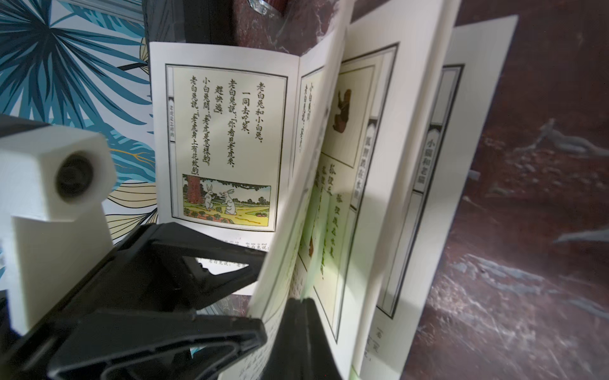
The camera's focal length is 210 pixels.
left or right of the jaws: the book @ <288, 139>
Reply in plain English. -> Should be left.
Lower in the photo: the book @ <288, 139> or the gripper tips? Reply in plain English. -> In the photo, the gripper tips appear lower than the book @ <288, 139>.
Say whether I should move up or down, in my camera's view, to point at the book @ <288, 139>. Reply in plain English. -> Up from the camera's view.
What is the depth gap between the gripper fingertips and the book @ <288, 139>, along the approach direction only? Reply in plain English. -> Roughly 136 mm ahead of the tips.
